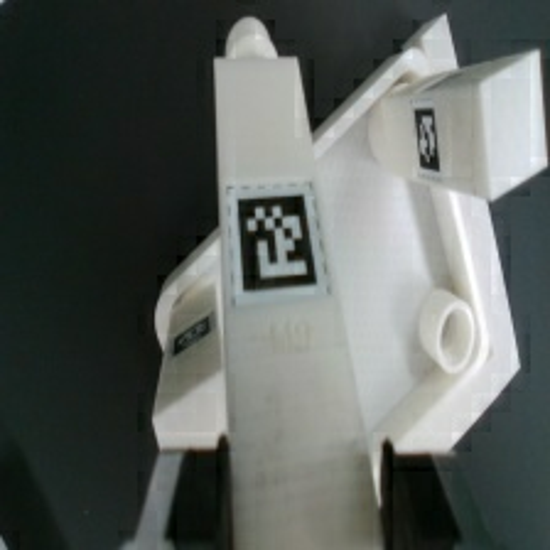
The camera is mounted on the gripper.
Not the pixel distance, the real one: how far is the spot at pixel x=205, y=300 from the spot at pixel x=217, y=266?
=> 2.6 centimeters.
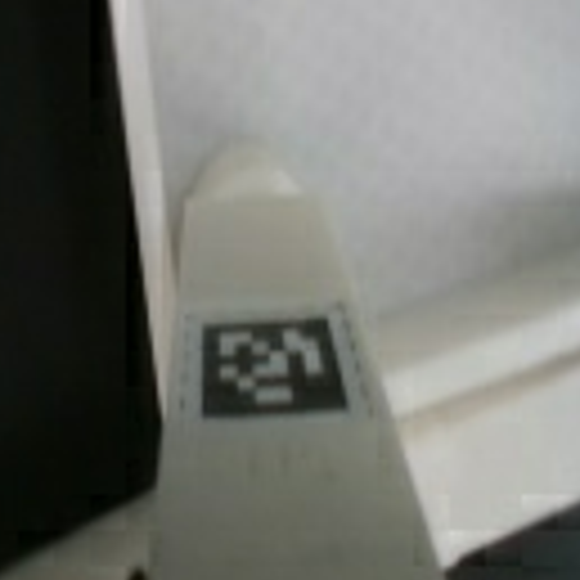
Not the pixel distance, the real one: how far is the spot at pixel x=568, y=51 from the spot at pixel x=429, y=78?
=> 4.0 centimeters.
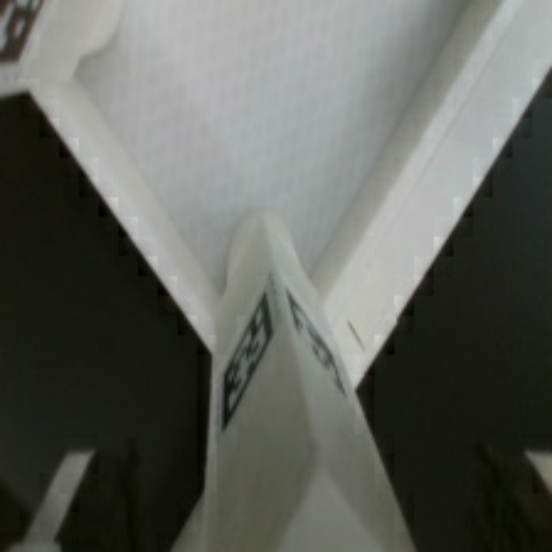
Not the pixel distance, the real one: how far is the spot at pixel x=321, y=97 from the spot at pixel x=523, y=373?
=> 14.7 centimeters.
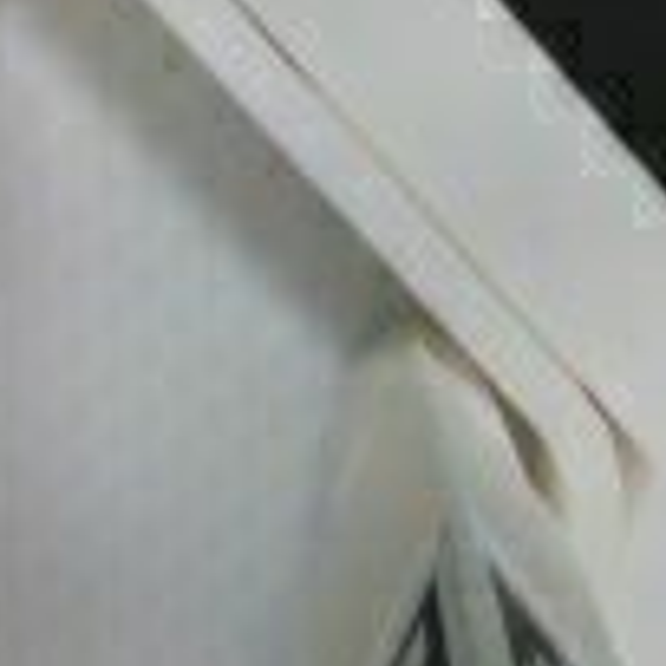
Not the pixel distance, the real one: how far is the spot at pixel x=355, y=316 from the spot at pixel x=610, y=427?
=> 4.7 centimeters.
